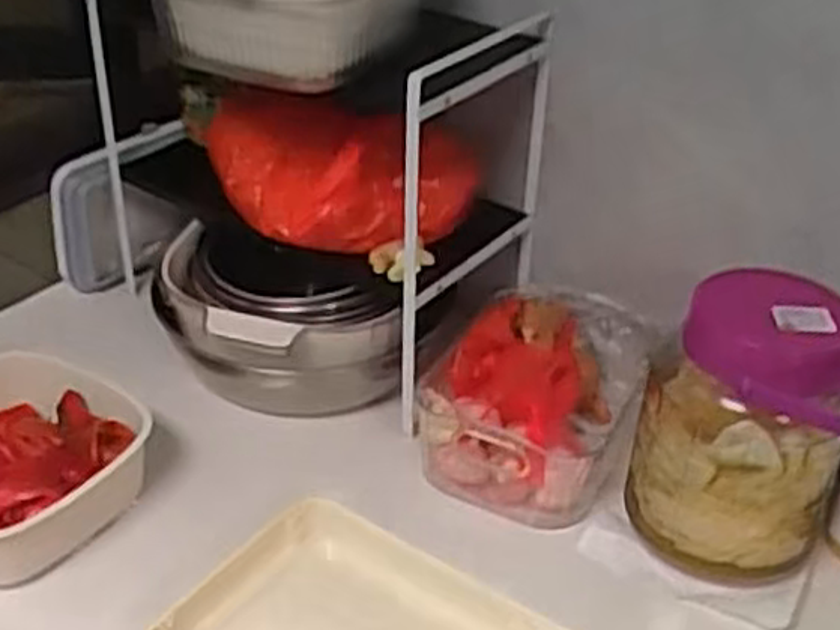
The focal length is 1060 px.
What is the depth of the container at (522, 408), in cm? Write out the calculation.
Edges: (566, 290), (485, 509)
Physical span ≈ 21.9 cm
Span in the image = √((566 - 485)² + (509 - 290)²) = 233 px
Depth = focal length × physical span / span in the image = 1060 × 21.9 / 233 = 99.6 cm
